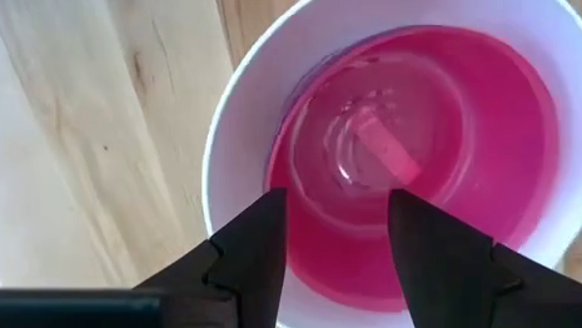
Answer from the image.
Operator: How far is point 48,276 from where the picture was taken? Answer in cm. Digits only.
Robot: 21.3
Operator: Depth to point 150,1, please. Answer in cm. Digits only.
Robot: 17.2
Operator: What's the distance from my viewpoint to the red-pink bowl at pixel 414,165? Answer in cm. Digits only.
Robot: 19.7
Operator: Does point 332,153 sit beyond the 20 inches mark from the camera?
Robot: nope
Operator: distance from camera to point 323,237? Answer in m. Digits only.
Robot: 0.189
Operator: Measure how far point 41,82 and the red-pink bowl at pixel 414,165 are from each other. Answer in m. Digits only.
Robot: 0.175
